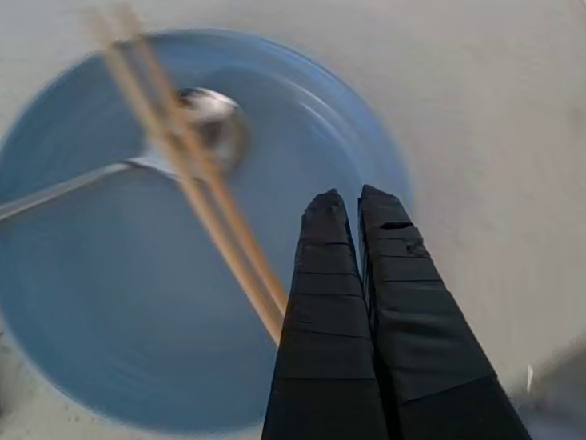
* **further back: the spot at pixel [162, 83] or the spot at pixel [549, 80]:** spot at pixel [549, 80]
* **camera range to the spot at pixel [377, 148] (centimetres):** 28
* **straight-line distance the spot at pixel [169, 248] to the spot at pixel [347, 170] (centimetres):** 10
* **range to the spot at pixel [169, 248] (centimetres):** 27
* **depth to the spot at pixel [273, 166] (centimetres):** 29
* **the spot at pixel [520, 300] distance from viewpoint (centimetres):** 28
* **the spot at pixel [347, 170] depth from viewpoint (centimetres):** 28
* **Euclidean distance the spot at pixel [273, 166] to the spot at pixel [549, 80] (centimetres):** 19
